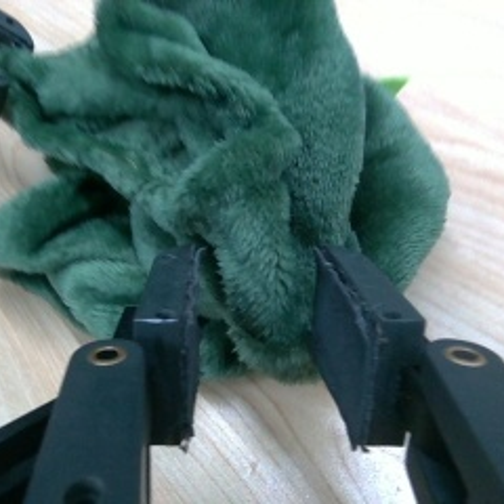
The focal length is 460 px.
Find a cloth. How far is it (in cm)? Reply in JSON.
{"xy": [206, 120], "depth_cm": 12.4}
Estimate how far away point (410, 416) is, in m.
0.071
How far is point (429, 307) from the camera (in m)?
0.149
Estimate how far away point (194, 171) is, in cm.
9.8
